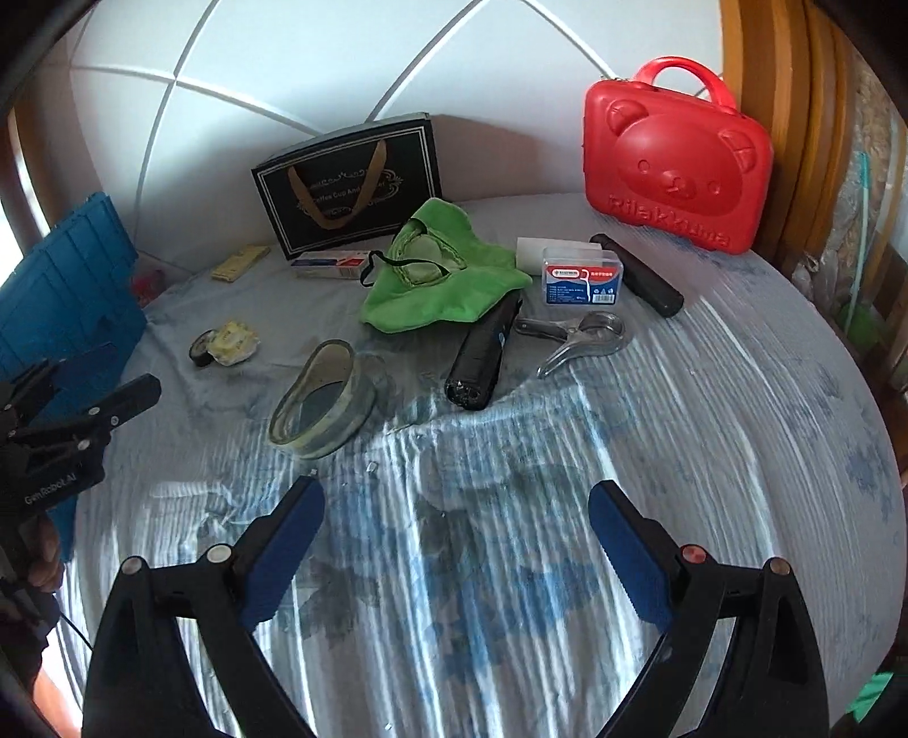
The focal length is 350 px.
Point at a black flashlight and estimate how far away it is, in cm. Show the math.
Position in the image: (483, 355)
Endpoints: (465, 337), (503, 353)
Size in pixels = sqrt((503 - 465)^2 + (353 - 337)^2) = 41 px
Actual size ≈ 3.6 cm
Distance from the camera = focal length * actual size / size in pixels = 350 * 3.6 / 41 = 30.7 cm
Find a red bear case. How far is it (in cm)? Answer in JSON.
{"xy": [676, 165], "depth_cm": 33.1}
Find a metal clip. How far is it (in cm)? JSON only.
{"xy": [585, 335], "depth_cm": 30.2}
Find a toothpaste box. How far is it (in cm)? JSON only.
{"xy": [330, 264], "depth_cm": 44.1}
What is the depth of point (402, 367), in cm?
33.2
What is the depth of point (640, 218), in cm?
43.9
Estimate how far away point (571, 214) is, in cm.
50.4
